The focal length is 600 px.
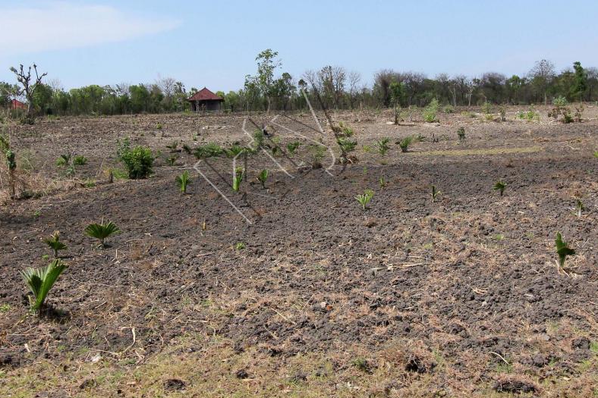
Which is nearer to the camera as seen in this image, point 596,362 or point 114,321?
point 596,362

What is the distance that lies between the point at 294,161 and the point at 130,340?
10.4 meters

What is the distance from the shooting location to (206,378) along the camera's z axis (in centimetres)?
374

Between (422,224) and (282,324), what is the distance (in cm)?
312

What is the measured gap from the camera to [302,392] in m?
3.56

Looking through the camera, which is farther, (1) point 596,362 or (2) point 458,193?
(2) point 458,193

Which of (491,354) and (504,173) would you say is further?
(504,173)

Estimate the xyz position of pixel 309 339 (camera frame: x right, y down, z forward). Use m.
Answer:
(0.07, 0.97, 4.22)

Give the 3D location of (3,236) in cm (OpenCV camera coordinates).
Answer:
(-361, 45, 722)

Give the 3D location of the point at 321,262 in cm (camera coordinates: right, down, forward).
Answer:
(21, 61, 587)

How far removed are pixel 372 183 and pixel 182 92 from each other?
104 feet

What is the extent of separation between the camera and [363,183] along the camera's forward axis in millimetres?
10116

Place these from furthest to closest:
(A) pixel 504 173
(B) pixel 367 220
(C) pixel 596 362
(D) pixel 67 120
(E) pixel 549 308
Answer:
(D) pixel 67 120 > (A) pixel 504 173 > (B) pixel 367 220 > (E) pixel 549 308 > (C) pixel 596 362

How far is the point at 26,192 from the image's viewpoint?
10.2 m

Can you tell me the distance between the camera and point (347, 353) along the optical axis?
13.1ft

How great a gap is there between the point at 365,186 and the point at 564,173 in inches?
136

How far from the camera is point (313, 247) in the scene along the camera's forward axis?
6379 millimetres

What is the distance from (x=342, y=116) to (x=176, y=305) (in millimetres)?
25235

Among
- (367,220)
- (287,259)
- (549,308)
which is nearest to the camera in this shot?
(549,308)

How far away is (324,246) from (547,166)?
654 cm

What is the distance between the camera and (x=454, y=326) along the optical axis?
430 centimetres

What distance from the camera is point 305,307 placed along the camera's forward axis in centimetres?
478

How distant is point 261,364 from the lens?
12.8 feet
